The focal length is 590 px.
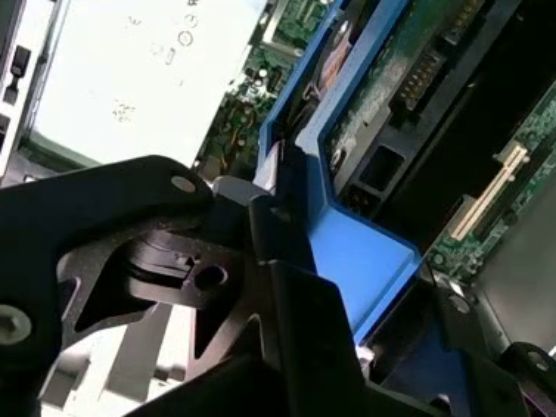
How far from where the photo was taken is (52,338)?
2.74 inches

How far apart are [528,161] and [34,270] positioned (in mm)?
417

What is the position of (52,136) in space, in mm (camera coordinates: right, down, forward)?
(-108, -34, 286)

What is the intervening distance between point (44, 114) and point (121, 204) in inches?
8.11

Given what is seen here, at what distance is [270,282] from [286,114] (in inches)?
5.43

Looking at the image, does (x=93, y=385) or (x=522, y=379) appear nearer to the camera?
(x=522, y=379)

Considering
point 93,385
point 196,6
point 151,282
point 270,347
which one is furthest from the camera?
point 93,385

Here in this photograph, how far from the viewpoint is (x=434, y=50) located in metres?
0.123

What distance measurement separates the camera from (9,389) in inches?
2.54

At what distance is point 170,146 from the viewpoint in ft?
0.947

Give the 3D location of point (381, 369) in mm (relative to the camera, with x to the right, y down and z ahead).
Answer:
(23, 36, 127)

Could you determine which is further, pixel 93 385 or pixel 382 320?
pixel 93 385

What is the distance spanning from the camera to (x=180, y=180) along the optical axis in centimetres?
11.0

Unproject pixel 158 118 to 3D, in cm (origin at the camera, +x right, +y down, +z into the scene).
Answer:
(-5.6, -4.2, 28.2)

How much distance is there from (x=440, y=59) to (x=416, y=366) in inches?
2.51

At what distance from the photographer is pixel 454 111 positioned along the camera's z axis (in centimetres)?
12.3

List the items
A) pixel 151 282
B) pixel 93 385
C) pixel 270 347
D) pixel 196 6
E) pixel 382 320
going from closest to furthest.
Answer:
pixel 270 347 < pixel 151 282 < pixel 382 320 < pixel 196 6 < pixel 93 385

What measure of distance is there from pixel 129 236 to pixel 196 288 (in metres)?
0.019

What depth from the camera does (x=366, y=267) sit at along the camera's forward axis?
128 millimetres

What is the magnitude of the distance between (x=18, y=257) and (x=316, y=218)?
64 millimetres

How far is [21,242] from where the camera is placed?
0.081 meters

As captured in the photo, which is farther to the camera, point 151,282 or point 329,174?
point 329,174

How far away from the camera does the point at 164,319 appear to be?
470 millimetres
